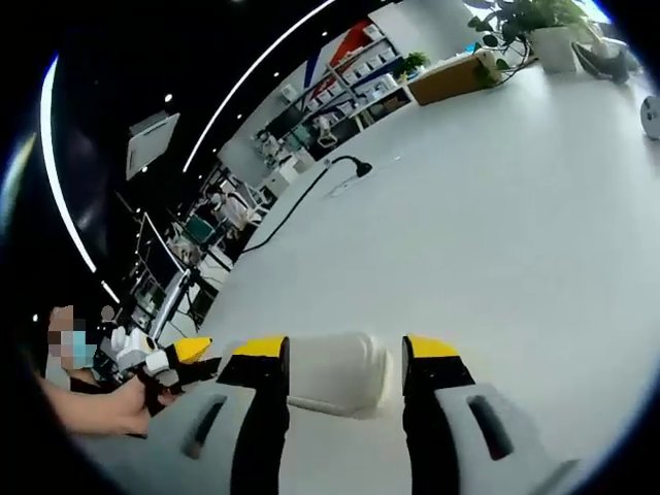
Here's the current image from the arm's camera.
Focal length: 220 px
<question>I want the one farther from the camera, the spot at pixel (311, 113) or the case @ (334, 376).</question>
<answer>My answer is the spot at pixel (311, 113).</answer>
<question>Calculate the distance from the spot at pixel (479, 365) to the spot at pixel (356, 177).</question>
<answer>I get 0.437 meters.</answer>
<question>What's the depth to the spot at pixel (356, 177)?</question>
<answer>I'd say 0.473 meters.</answer>
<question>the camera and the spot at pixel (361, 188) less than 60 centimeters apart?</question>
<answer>yes</answer>
